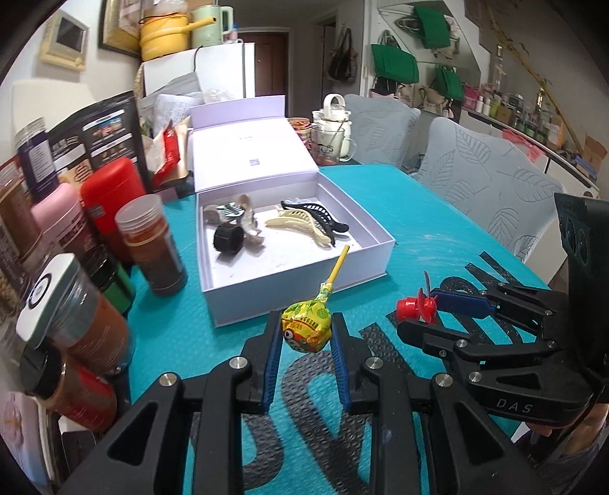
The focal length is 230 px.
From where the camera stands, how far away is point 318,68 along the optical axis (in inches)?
94.40

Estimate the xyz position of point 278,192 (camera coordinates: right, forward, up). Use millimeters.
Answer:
(-45, 407, 117)

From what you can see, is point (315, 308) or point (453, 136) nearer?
point (315, 308)

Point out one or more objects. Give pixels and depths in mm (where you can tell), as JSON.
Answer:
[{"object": "open box", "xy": [377, 244]}, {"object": "lollipop", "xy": [305, 329], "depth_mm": 104}]

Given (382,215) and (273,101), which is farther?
(273,101)

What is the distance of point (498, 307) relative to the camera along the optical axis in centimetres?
12.8

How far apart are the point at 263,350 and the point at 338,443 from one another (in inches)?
5.66

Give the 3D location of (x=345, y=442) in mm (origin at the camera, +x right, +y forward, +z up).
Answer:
(36, 151, -157)

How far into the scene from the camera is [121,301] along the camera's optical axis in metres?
0.228

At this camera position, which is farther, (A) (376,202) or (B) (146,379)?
(A) (376,202)

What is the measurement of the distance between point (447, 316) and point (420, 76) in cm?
256.2

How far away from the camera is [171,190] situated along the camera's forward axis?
40.5cm

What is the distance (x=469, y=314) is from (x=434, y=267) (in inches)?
7.00

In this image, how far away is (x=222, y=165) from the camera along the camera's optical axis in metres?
0.381

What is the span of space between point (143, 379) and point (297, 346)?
0.201 metres

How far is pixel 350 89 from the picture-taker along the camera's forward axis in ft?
5.855

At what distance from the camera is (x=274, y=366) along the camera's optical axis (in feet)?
0.280

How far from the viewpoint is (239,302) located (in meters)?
0.226
